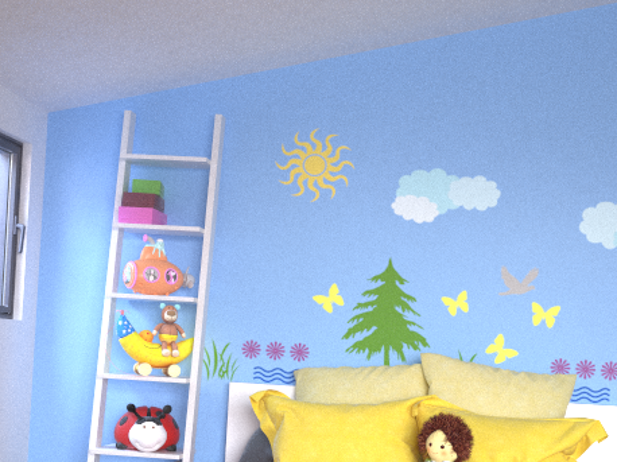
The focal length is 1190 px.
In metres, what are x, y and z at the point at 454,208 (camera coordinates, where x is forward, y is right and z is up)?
(4.68, 0.57, 0.09)

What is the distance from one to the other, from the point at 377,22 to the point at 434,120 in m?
0.50

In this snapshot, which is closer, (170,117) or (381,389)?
(381,389)

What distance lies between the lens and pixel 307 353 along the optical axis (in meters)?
4.70

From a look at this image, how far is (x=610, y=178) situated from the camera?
4615 millimetres

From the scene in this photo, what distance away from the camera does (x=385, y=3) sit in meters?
4.23

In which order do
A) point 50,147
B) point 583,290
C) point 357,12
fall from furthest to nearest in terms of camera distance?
point 50,147
point 583,290
point 357,12

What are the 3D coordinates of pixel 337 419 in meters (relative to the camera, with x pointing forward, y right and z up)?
(4.02, 0.10, -0.64)

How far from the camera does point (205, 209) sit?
15.8ft

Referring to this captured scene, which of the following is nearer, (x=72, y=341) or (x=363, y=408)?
(x=363, y=408)

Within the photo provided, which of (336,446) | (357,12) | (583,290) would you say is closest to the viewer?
(336,446)

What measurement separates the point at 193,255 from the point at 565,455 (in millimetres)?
1696

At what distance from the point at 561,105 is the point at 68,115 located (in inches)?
77.4

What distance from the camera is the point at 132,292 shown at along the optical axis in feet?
15.8

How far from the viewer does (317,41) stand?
179 inches

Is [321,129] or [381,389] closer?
[381,389]

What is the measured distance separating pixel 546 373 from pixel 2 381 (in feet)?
6.73

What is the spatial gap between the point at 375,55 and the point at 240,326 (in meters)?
1.19

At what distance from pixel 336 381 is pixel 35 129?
1.56 metres

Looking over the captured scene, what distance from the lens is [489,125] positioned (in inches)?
185

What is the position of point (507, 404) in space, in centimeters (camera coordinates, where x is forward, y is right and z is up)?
(422, 71, -62)

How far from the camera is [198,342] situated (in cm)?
454

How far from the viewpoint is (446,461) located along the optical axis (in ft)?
12.4
